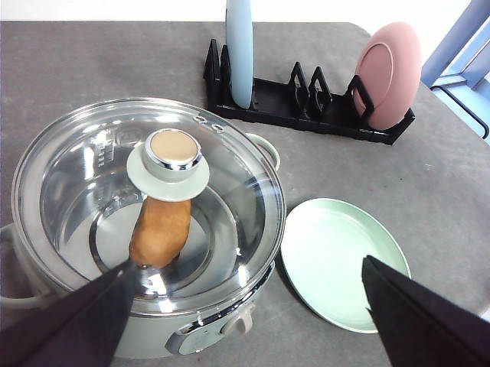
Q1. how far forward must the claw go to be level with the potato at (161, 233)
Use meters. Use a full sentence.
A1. Only counting the approach direction, the potato at (161, 233) is forward of the fingertip plane by 0.197 meters.

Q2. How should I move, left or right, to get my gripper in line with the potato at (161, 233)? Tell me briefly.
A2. Measured against the claw, the potato at (161, 233) lies left.

